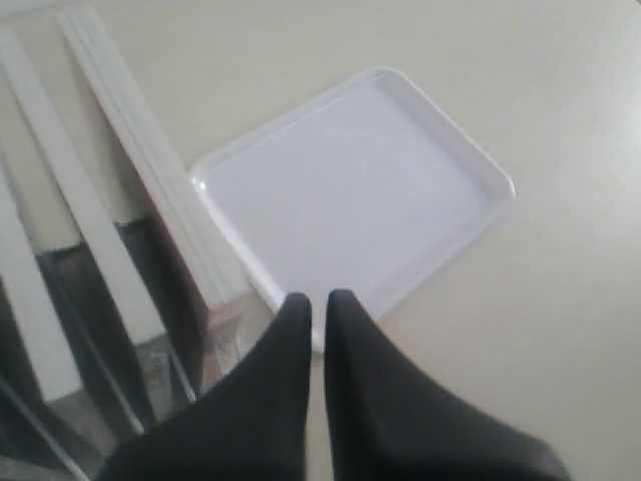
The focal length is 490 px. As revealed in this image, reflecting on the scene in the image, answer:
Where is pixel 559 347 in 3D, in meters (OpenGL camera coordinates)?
(0.196, -0.105, -0.406)

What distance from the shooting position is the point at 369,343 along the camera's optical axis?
3.52 inches

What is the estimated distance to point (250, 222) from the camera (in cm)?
41.1

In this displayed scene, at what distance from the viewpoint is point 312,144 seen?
45.8 cm

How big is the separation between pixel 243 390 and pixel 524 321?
0.39 m

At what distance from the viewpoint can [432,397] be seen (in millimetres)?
71

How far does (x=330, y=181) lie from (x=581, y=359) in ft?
0.83

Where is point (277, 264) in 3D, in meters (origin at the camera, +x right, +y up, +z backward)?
(-0.033, -0.037, -0.399)

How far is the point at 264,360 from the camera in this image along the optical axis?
0.08m

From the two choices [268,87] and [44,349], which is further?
[268,87]

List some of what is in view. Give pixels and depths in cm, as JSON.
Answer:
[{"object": "tray", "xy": [351, 191], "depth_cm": 44.2}]

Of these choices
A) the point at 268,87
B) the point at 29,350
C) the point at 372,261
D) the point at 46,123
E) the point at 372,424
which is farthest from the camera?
the point at 268,87

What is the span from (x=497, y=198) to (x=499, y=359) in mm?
148

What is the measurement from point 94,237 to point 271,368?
0.11 metres

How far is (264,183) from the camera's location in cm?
43.1

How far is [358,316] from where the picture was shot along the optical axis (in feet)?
0.33

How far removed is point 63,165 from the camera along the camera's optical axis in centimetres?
17.5

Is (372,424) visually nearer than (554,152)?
Yes
